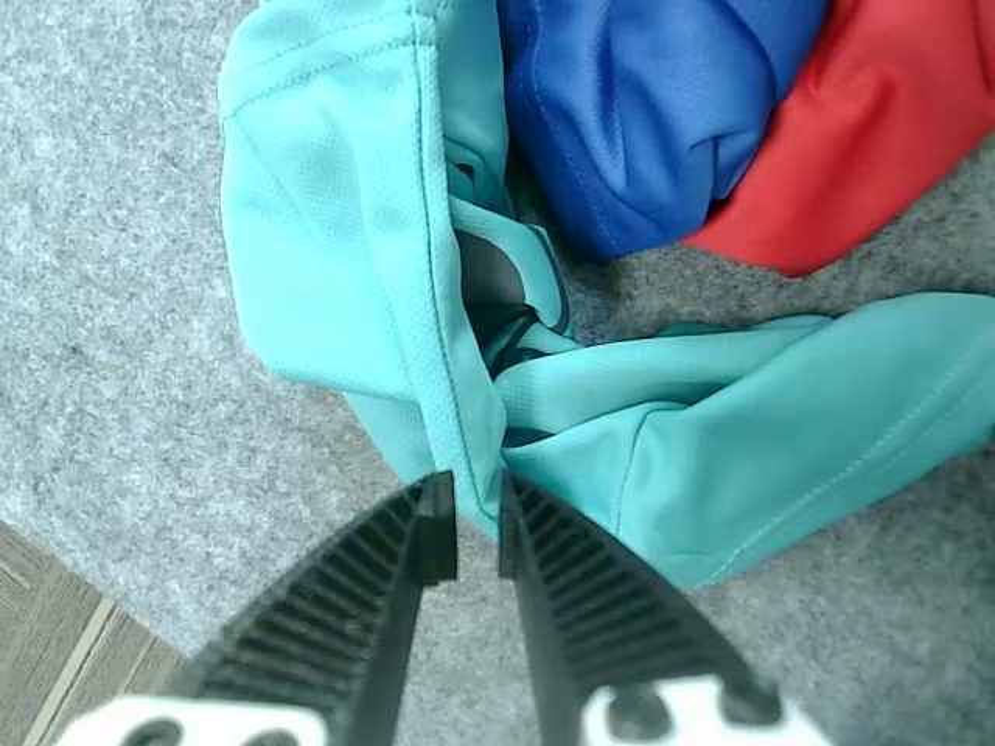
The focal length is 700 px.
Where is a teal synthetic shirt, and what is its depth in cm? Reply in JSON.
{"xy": [392, 286], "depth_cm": 16.1}
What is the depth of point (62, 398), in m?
0.271
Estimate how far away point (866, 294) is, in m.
0.209
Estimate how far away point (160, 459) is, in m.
0.263
